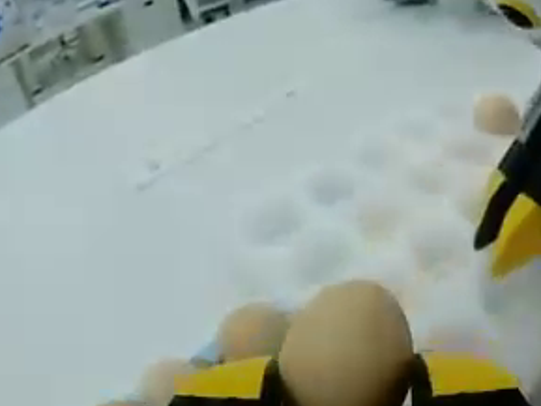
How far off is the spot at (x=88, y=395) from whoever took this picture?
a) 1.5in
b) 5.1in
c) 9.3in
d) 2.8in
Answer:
c)
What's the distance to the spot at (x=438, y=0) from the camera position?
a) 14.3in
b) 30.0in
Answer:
b)
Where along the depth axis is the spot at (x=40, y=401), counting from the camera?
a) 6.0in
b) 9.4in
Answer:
b)
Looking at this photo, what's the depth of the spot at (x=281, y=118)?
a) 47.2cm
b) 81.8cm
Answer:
a)
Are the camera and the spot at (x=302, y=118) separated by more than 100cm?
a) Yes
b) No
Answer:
b)
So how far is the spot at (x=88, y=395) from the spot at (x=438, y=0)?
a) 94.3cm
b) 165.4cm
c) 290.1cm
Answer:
a)
